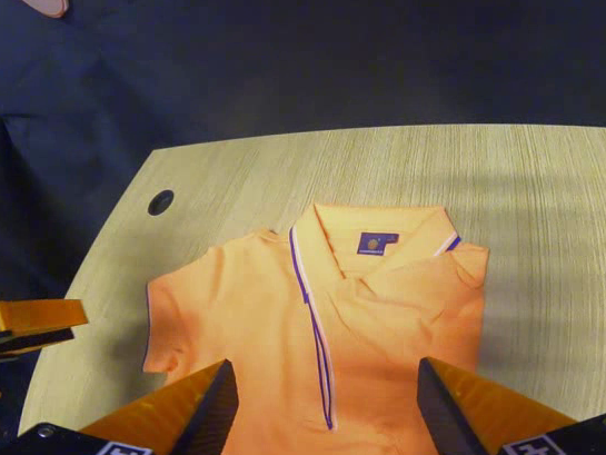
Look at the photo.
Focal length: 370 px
(1) For this image, is the wooden table seen at x=604, y=278 less than 4.1 inches away from the camera? True or false?
Solution: false
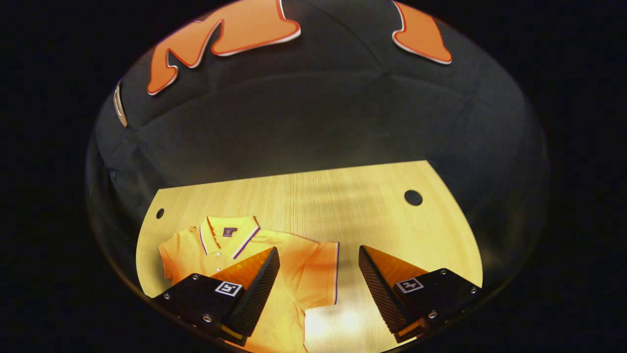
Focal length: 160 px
(2) For this image, is point x=231, y=272 less than 2 inches away from the camera? True or false?
Solution: false
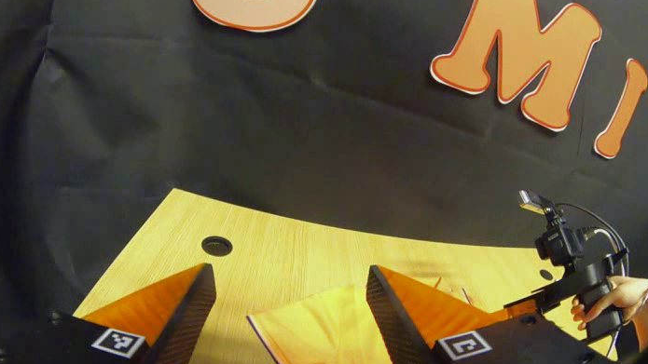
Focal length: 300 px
(3) For this image, is point x=133, y=269 less than 6 inches away from the camera? True or false?
Solution: false
